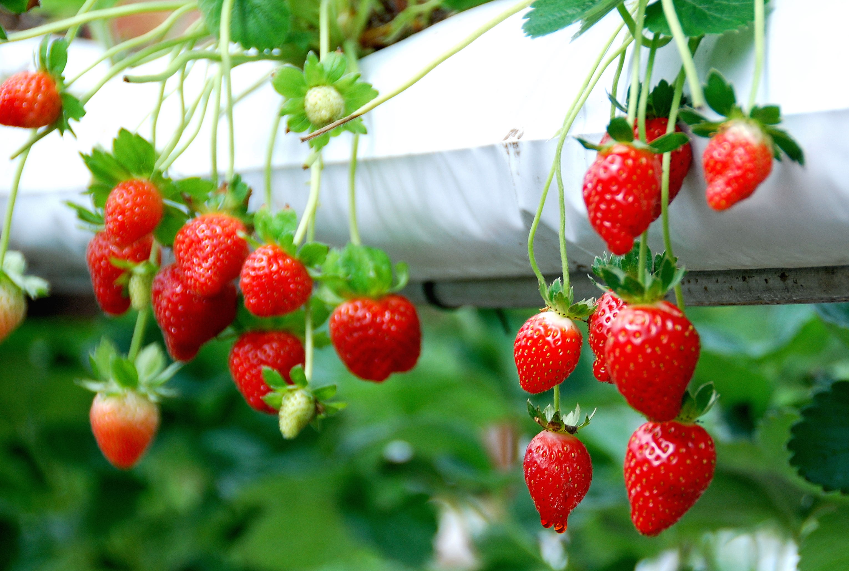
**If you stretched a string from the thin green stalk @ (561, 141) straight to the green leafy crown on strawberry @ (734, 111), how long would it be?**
0.062 meters

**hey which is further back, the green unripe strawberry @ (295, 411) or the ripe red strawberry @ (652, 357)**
The green unripe strawberry

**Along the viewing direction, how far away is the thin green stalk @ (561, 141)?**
0.393 meters

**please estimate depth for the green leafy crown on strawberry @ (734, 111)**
0.360 meters

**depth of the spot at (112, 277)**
0.533 meters

